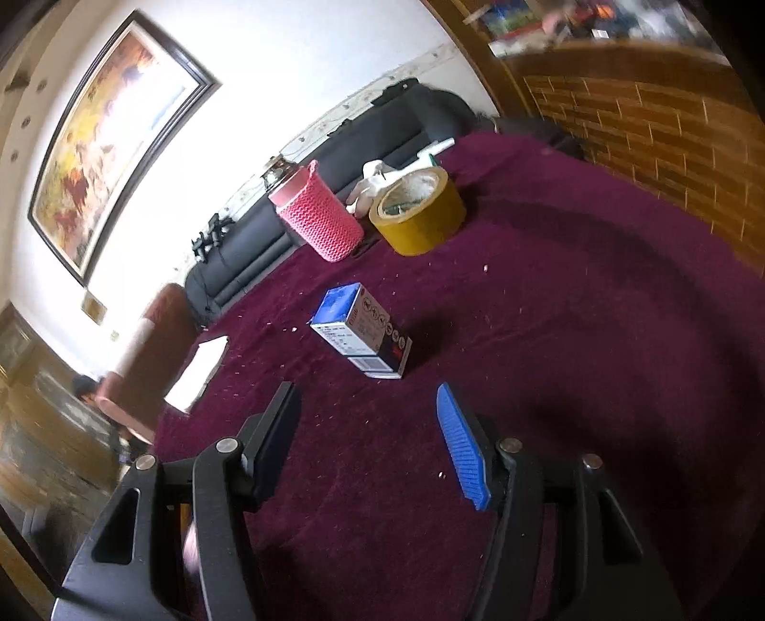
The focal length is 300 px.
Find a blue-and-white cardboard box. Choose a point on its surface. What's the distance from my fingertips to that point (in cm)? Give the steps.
Where the fingertips would meet: at (370, 395), depth ≈ 12.9 cm
Blue-and-white cardboard box: at (349, 320), depth ≈ 19.0 cm
Ahead = object depth - fingertip depth = 19.0 - 12.9 = 6.1 cm
Right of the fingertips ≈ -1.3 cm
Down from the fingertips ≈ -3.3 cm
Total distance = sqrt(ahead^2 + right^2 + down^2) = sqrt(6.1^2 + (-1.3)^2 + (-3.3)^2) = 7.1 cm
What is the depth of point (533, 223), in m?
0.23
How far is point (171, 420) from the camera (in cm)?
48.6
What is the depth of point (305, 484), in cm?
20.9
